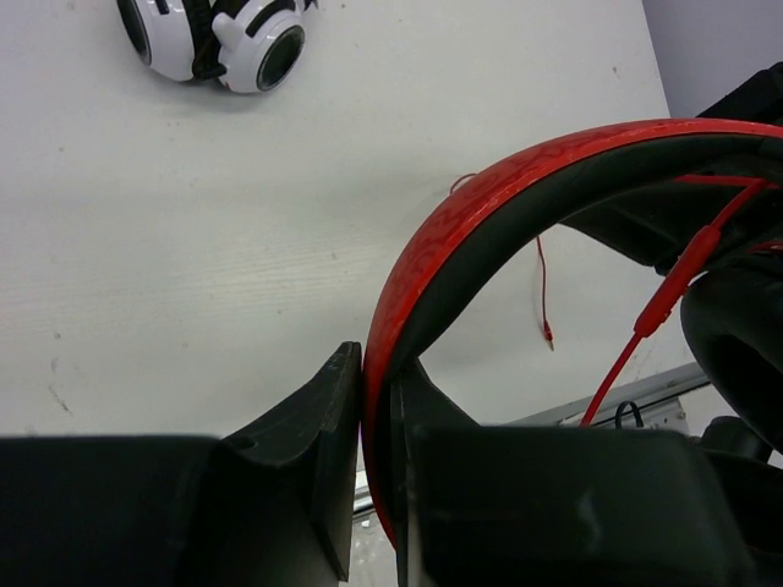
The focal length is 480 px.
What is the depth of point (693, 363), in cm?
68.0
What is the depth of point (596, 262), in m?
0.63
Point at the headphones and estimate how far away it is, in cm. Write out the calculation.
Position in the image: (246, 43)
Endpoints: (133, 46), (302, 46)
Apparent span = 302 - 133 = 169 px
Physical span: about 13.9 cm
Distance = focal length * physical span / apparent span = 480 * 13.9 / 169 = 39.5 cm
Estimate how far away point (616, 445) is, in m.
0.03
